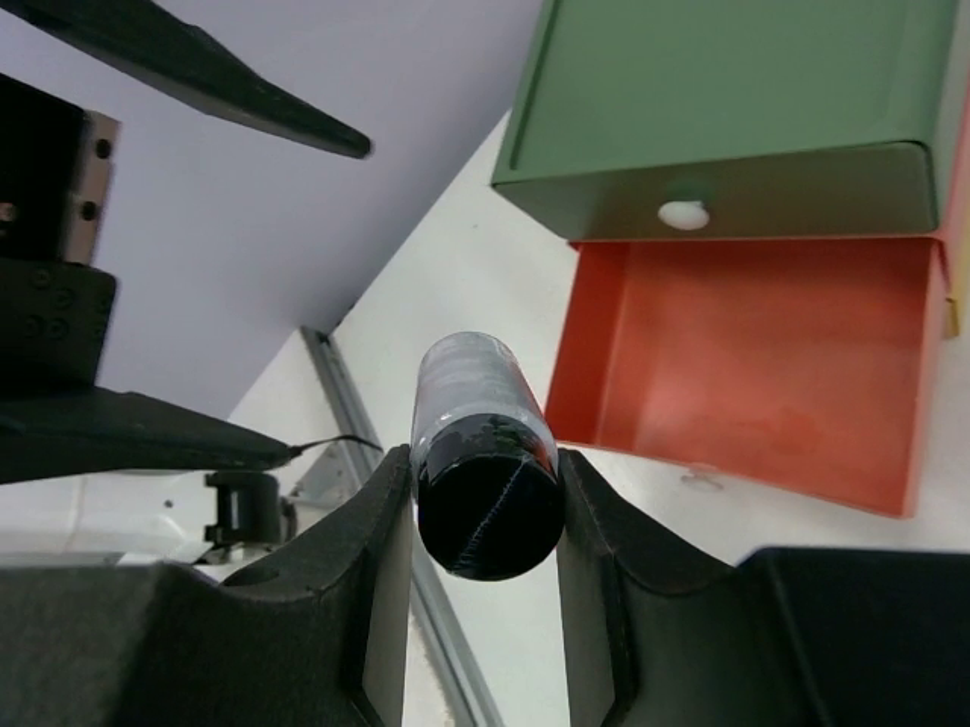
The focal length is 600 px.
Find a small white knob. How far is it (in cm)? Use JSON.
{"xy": [682, 215], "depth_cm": 26.2}
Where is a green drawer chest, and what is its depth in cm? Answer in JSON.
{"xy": [776, 117], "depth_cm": 21.5}
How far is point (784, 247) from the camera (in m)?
0.338
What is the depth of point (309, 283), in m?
0.754
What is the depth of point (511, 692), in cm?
46.1
